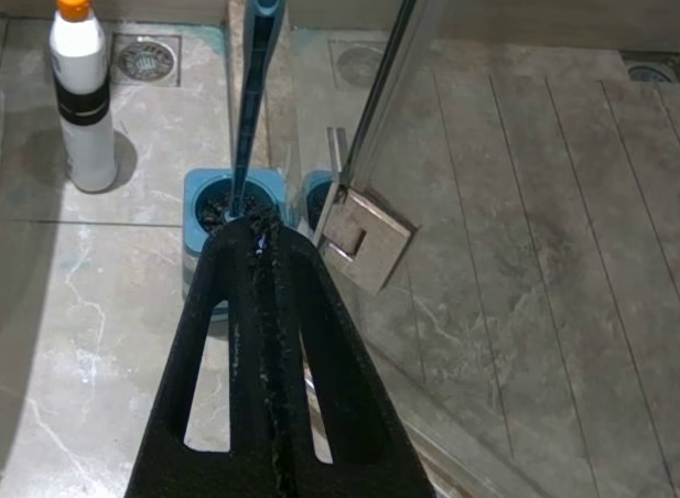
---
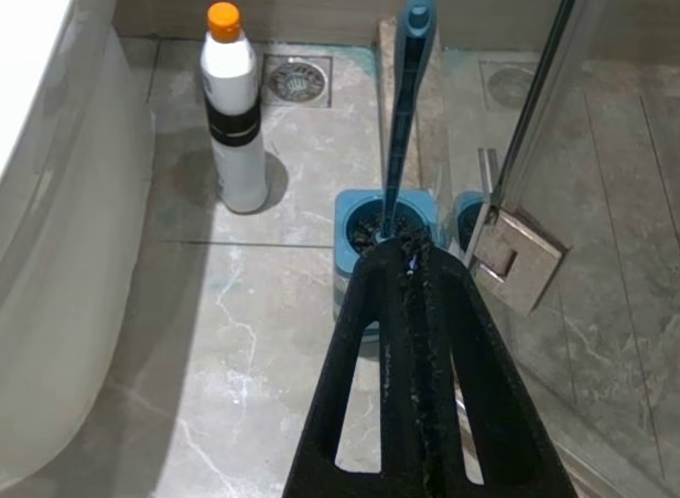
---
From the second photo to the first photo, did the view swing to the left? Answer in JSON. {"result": "no"}
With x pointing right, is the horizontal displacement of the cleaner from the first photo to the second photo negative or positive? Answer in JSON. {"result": "positive"}
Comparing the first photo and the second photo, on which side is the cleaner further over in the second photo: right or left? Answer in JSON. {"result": "right"}
